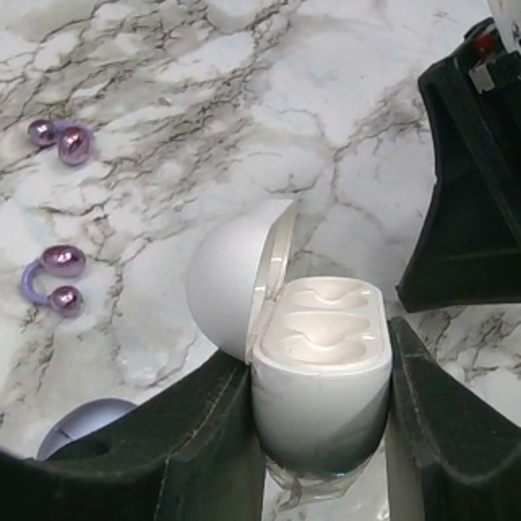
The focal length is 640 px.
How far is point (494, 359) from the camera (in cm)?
33.8
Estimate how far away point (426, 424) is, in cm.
8.5
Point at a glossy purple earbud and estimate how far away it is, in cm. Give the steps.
Location: (75, 138)
Endpoints: (30, 139), (91, 146)
Span in the image = √((91 − 30)² + (146 − 139)²) = 61 px
Physical span ≈ 2.9 cm
Distance from the camera = focal length × physical span ÷ span in the image = 640 × 2.9 ÷ 61 = 30.4 cm
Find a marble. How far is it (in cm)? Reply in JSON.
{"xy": [232, 30], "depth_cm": 39.8}
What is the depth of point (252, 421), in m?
0.111
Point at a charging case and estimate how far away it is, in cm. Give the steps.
Location: (312, 335)
Endpoints: (240, 217), (367, 456)
Span in the image = √((367 − 240)² + (456 − 217)²) = 271 px
Physical span ≈ 4.7 cm
Distance from the camera = focal length × physical span ÷ span in the image = 640 × 4.7 ÷ 271 = 11.1 cm
